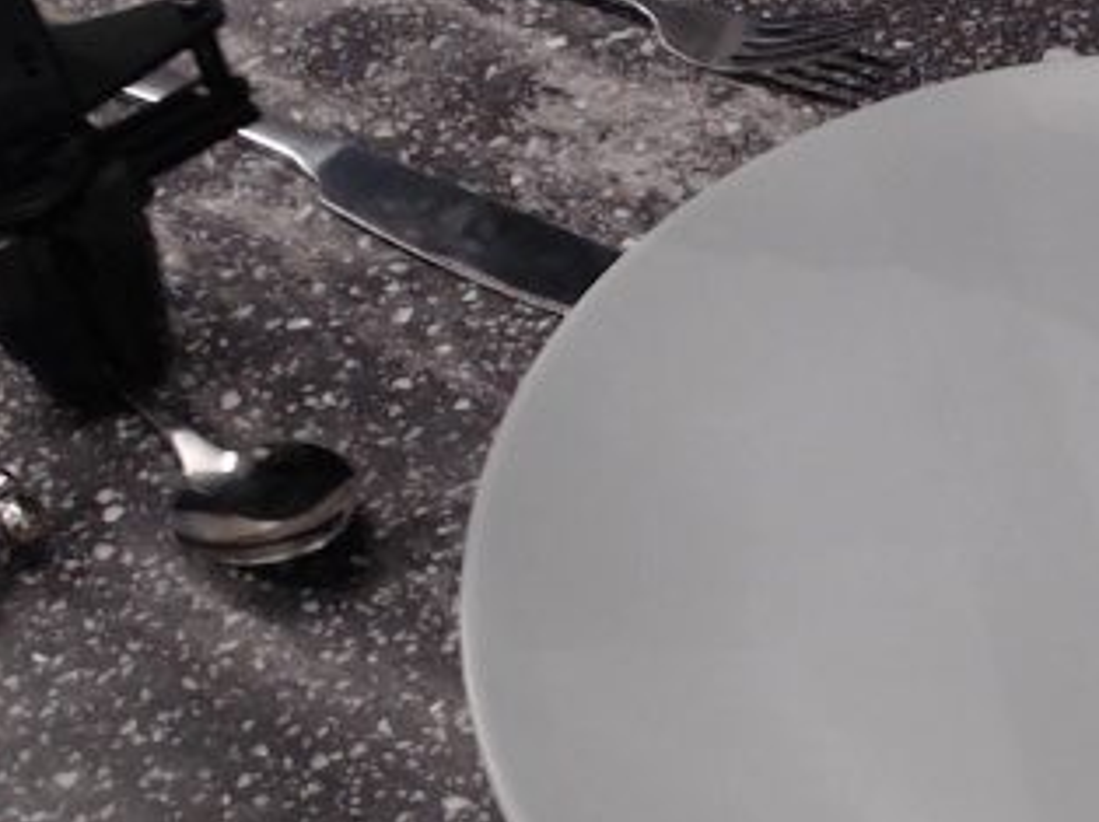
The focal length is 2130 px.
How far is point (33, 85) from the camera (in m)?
0.400
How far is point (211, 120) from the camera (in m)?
0.442
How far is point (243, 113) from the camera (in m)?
0.446
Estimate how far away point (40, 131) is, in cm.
40.6
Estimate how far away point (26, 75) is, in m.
0.398
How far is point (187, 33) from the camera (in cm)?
42.4
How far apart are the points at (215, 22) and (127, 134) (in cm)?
2.9
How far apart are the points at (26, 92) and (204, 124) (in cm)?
4.6
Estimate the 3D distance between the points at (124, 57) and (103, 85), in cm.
0.9
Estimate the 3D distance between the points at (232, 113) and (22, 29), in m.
0.058
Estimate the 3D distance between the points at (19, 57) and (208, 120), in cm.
5.1
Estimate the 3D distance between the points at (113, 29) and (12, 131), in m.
0.035
